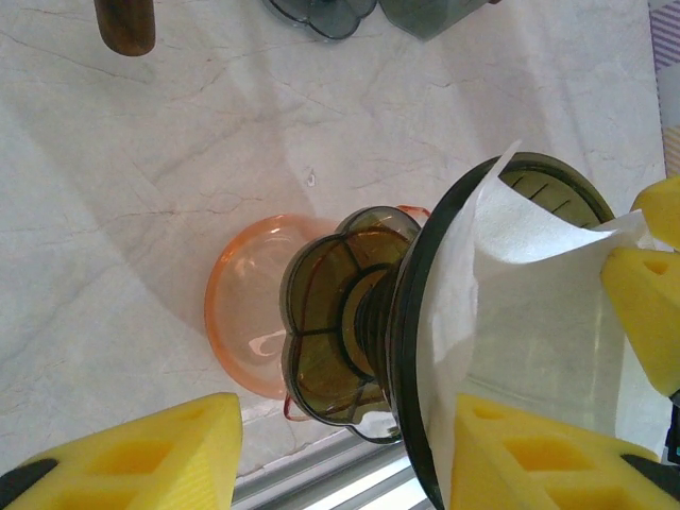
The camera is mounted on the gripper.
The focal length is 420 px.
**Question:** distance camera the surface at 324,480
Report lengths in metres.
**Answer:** ~0.260m

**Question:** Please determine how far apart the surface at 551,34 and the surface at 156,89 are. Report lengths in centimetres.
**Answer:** ~41.5cm

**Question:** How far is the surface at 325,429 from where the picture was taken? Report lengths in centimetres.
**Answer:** ~26.3cm

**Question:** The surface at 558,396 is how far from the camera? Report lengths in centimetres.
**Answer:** ~13.0cm

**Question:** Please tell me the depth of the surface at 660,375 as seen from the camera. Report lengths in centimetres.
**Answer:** ~11.5cm

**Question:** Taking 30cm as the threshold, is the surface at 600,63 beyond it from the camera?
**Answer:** yes

